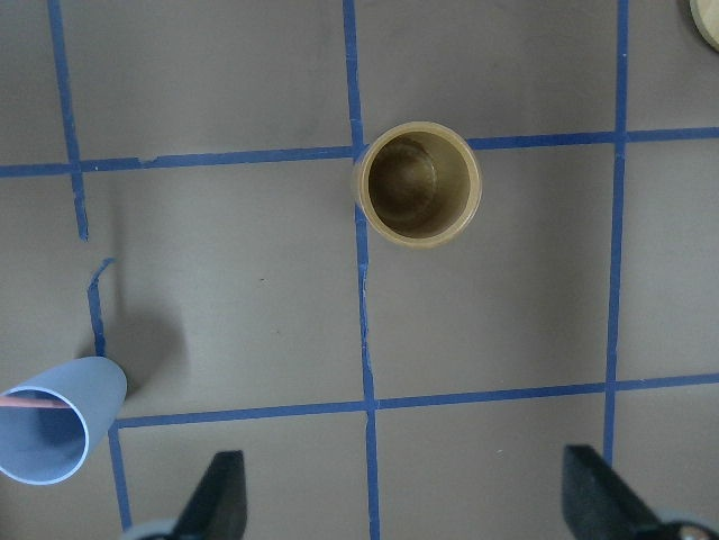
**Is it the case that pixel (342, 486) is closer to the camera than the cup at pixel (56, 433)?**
no

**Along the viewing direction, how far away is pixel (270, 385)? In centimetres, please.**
49.3 cm

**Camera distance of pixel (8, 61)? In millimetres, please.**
429 mm

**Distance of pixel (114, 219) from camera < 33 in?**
yes

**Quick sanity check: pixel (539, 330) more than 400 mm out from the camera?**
yes

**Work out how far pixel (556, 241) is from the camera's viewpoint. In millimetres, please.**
481 mm

